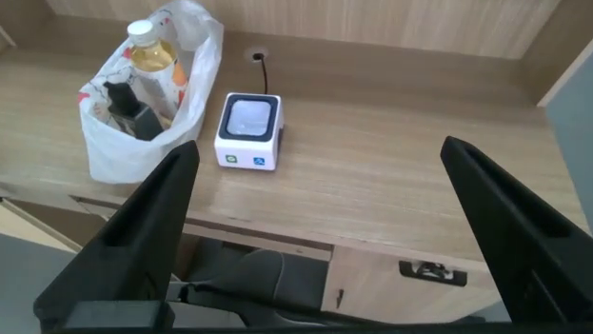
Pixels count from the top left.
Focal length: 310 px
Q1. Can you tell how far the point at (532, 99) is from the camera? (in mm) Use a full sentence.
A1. The picture puts the point at (532, 99) at a depth of 591 mm.

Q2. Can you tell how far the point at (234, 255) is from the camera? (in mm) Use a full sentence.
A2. The picture puts the point at (234, 255) at a depth of 1096 mm.

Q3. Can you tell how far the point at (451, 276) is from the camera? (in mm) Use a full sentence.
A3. The picture puts the point at (451, 276) at a depth of 458 mm.

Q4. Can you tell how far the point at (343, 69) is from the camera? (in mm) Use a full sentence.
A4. The picture puts the point at (343, 69) at a depth of 644 mm.

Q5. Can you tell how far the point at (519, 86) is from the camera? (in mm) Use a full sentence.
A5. The picture puts the point at (519, 86) at a depth of 614 mm.

